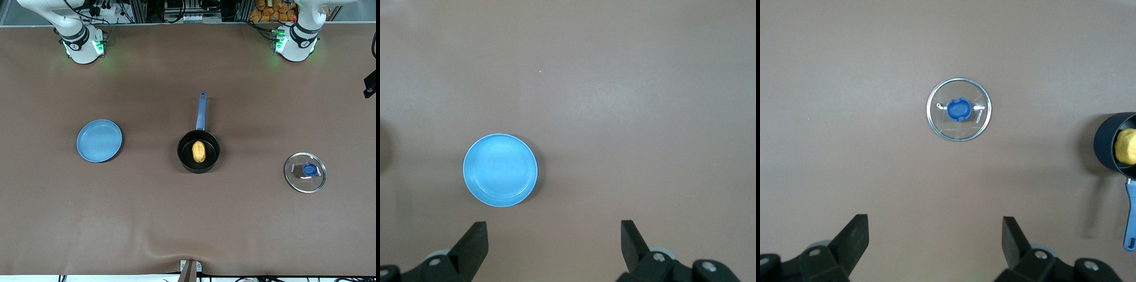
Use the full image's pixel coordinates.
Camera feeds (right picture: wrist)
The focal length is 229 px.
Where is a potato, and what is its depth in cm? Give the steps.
Position in the image: (1126, 146)
Edge pixels: (1124, 129), (1124, 164)
Apparent span = 164 - 129 = 35 px
Physical span ~ 8.6 cm
Depth = focal length * physical span / apparent span = 229 * 8.6 / 35 = 56.3 cm
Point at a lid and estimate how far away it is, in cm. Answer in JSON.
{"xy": [958, 110], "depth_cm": 56.8}
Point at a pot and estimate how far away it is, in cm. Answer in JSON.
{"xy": [1106, 141], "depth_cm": 55.3}
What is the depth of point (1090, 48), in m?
0.58
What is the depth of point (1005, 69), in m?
0.60
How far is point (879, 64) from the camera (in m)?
0.61
